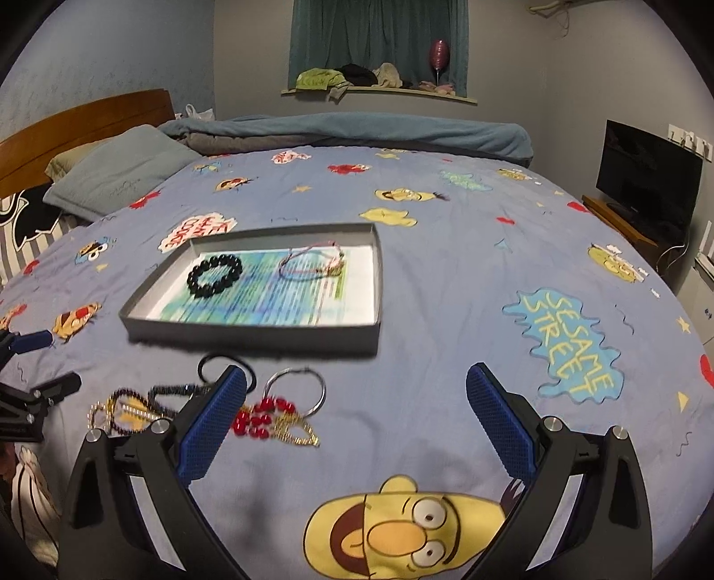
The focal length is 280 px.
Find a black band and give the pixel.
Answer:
(225, 370)

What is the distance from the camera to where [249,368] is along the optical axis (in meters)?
0.216

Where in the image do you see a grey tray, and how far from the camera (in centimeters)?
(250,332), 21.6 centimeters

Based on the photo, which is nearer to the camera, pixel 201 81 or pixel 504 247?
pixel 504 247

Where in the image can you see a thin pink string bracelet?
(312, 267)

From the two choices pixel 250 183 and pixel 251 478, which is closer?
pixel 251 478

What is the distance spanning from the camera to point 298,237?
36.9 cm

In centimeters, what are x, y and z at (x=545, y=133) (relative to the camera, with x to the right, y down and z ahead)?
(164.2, -136.5, 162.1)

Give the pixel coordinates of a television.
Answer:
(647, 178)

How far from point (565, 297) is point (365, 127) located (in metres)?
1.059

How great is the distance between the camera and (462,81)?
160.7 centimetres

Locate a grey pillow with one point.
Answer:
(120, 178)

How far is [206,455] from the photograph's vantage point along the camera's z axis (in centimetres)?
6.5

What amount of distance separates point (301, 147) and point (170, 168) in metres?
0.570

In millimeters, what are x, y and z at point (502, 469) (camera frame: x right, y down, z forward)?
(103, 122, 139)

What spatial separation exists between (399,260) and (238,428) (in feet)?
0.869

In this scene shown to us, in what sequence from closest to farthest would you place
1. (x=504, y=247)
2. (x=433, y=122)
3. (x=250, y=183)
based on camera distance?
(x=504, y=247), (x=250, y=183), (x=433, y=122)

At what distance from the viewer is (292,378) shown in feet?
0.692

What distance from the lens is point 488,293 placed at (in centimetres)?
28.6

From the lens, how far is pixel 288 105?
1.861 m

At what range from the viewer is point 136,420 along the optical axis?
170 millimetres

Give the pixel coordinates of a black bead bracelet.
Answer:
[215, 275]

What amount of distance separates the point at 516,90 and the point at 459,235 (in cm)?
226.5
